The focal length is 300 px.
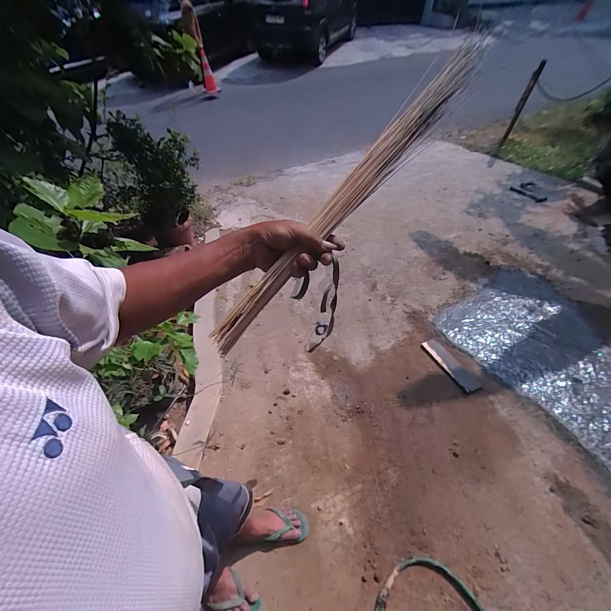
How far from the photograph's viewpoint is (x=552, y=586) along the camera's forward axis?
94.3cm

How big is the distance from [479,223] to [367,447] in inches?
81.95

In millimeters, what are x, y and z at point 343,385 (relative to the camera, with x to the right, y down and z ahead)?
(199, 416, 1564)

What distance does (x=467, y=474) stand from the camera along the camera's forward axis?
1.188 m

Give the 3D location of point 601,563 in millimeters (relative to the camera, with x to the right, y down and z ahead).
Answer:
(963, 840, 976)

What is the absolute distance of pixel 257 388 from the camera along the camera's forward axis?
5.195 feet

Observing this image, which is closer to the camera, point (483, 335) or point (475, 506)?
point (475, 506)

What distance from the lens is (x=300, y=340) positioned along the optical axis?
181.2 cm

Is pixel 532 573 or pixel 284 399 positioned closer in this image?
pixel 532 573

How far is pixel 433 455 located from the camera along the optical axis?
1.251 m

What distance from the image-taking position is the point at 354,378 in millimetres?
1580

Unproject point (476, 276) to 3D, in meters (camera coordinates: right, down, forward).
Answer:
(1.157, -0.193, 2.023)

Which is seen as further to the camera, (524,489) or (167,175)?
(167,175)

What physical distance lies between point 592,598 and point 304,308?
1.653 meters

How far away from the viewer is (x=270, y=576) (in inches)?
39.34

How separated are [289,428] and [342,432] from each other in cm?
25.4

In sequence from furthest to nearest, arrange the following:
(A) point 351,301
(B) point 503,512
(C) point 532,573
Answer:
(A) point 351,301
(B) point 503,512
(C) point 532,573

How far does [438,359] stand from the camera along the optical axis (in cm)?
160.1

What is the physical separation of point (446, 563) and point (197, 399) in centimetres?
120.3

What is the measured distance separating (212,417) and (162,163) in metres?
1.845

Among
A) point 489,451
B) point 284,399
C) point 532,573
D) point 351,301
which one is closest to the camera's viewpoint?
point 532,573

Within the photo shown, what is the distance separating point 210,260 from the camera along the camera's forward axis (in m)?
0.437

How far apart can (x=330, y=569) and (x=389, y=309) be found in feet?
4.440
